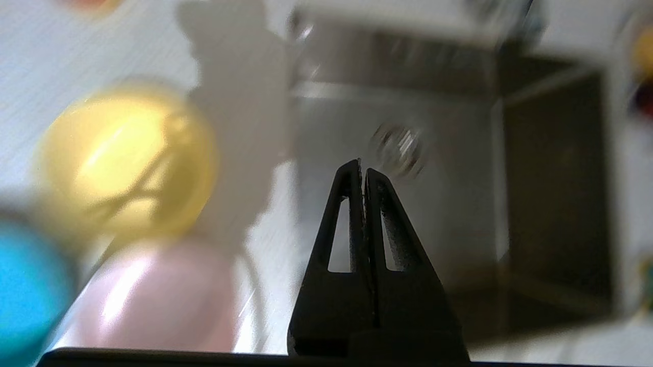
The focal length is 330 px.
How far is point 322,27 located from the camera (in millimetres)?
358

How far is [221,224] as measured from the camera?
0.989ft

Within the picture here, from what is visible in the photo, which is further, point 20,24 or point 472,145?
point 472,145

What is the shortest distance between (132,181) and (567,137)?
0.625 meters

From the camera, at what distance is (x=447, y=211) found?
25.81 inches

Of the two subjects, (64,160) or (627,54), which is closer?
(64,160)

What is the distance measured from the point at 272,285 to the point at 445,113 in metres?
0.505

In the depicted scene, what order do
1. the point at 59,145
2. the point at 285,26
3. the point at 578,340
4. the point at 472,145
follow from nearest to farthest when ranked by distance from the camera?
the point at 59,145 < the point at 285,26 < the point at 578,340 < the point at 472,145

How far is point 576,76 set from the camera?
50.7 cm

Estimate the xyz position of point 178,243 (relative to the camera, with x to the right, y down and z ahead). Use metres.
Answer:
(-0.128, 0.048, 0.285)

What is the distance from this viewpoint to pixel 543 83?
0.539 metres

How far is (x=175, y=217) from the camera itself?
27.3 centimetres

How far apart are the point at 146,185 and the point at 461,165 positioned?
58.2 centimetres

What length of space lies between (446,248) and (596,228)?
240mm

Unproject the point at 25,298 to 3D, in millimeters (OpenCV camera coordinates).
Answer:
(-215, 79, 234)

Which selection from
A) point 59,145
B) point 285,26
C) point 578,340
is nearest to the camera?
point 59,145

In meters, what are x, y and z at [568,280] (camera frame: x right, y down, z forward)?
(0.396, 0.152, 0.535)

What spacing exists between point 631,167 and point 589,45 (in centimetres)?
20.7

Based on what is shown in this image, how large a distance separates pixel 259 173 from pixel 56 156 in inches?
6.26

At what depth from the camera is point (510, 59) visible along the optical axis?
464 mm

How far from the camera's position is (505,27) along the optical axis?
1.260ft

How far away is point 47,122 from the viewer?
0.842 ft

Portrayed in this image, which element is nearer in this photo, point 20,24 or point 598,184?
point 20,24
